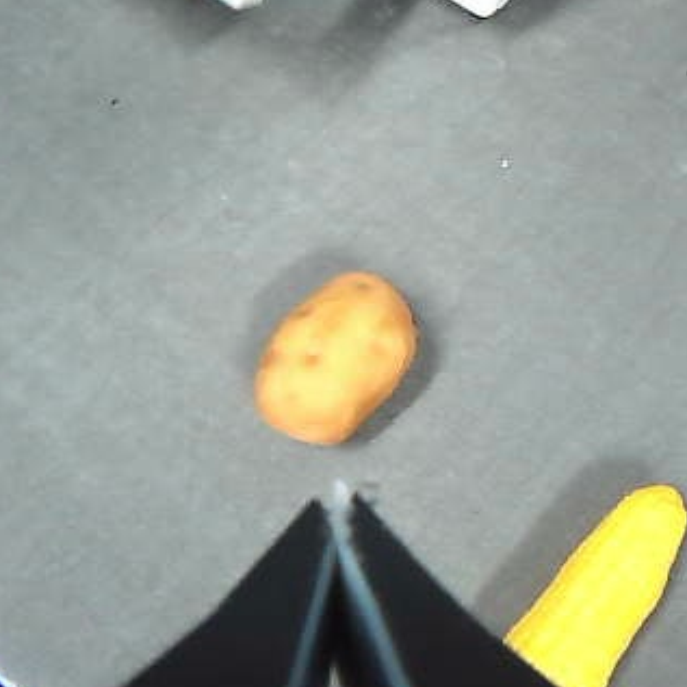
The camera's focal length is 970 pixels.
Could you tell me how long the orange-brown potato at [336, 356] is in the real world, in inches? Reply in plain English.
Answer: Based on the photo, the length of the orange-brown potato at [336, 356] is estimated at 3.5 inches.
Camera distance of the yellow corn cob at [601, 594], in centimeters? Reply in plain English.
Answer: The camera is separated from the yellow corn cob at [601, 594] by 42.0 centimeters.
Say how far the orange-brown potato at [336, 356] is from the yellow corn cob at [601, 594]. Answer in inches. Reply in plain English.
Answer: The distance separating the orange-brown potato at [336, 356] and the yellow corn cob at [601, 594] is roughly 6.1 inches.
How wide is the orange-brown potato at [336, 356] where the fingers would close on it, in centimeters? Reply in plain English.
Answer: The span of the orange-brown potato at [336, 356] from edge to edge is 6.2 centimeters.
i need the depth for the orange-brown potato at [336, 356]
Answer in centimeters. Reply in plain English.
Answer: Looking through the camera, the orange-brown potato at [336, 356] is about 44.7 centimeters away.
